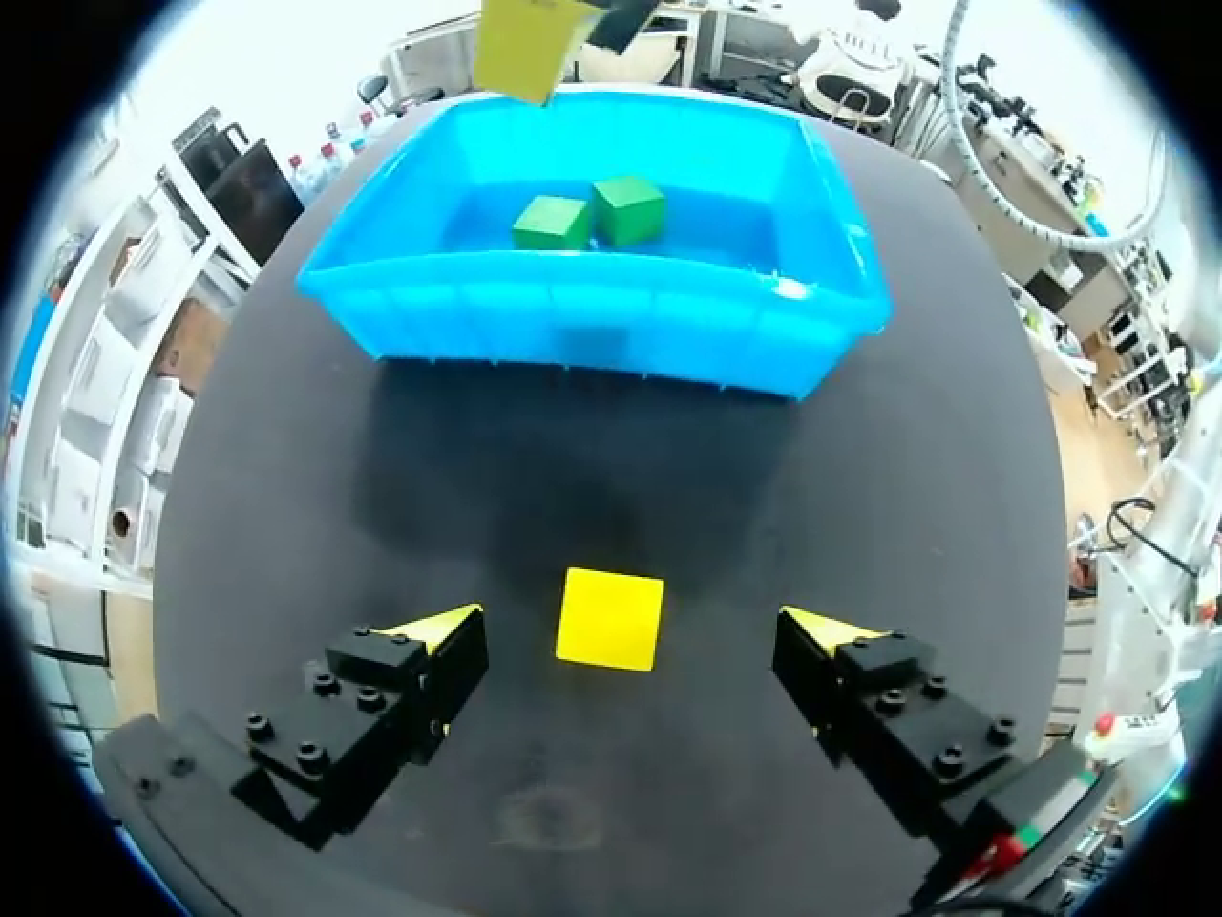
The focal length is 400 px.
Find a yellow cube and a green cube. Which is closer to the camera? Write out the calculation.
Yellow cube: at (608, 610), depth ≈ 11.9 cm
Green cube: at (554, 224), depth ≈ 16.2 cm
Depths: 11.9 < 16.2
Closer: yellow cube
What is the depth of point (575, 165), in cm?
20.6
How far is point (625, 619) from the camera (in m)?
0.118
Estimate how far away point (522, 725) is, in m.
0.132
